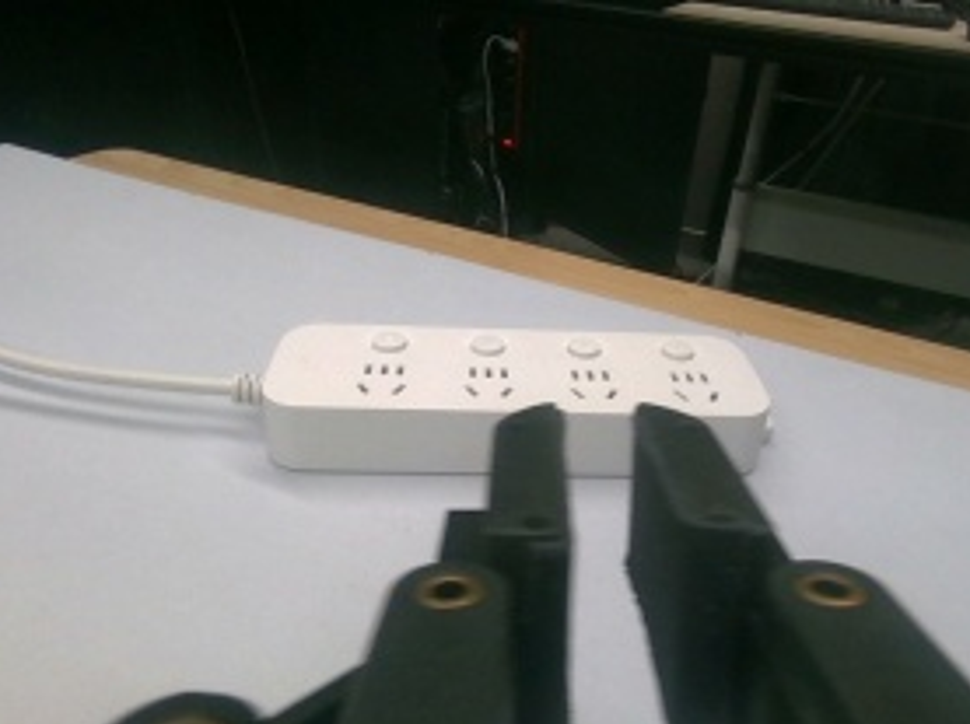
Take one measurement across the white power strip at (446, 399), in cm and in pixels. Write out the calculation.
True span ≈ 19.7 cm
Endpoints: (264, 397), (768, 404)
Span in pixels = √((768 - 264)² + (404 - 397)²) = 504 px
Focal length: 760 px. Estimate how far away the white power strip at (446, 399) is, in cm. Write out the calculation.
Distance = focal length · true span / span in pixels = 760 · 19.7 / 504 = 29.7 cm
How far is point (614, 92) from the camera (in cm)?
201.1
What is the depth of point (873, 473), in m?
0.327
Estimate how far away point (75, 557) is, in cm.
25.2
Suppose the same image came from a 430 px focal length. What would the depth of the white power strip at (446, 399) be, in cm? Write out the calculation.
Distance = focal length · true span / span in pixels = 430 · 19.7 / 504 = 16.8 cm
